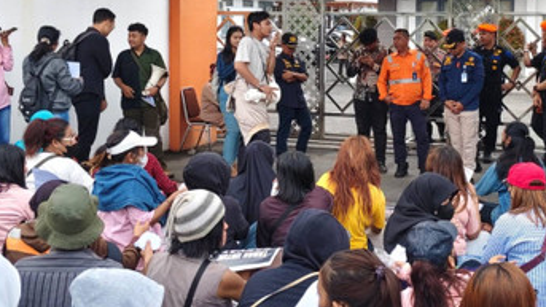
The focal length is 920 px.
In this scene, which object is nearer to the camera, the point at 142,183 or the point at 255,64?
the point at 142,183

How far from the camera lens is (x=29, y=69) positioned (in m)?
9.64

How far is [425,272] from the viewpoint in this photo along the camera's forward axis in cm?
430

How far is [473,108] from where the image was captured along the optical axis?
10444 millimetres

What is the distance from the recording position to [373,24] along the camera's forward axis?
13.0 meters

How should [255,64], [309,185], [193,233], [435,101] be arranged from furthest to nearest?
[435,101] > [255,64] > [309,185] > [193,233]

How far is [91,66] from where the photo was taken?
9.92m

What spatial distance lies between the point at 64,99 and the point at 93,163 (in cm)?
251

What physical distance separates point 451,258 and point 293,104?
6.32 metres

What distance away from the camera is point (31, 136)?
707 cm

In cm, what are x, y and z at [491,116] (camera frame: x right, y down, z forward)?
(270, -46, 1125)

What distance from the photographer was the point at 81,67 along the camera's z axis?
9909 mm

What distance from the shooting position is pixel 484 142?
11.5m

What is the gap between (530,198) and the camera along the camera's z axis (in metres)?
5.70

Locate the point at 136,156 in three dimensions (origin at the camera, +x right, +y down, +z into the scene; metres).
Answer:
(-0.97, 0.02, 6.69)

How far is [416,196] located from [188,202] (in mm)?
1492

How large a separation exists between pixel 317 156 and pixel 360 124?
75cm

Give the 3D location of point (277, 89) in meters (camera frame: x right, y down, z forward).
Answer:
(0.06, -0.70, 10.11)

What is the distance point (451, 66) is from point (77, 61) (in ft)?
13.7

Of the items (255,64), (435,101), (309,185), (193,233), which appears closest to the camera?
(193,233)

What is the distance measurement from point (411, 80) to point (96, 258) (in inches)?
269

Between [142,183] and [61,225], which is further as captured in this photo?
[142,183]

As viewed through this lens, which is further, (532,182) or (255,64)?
(255,64)
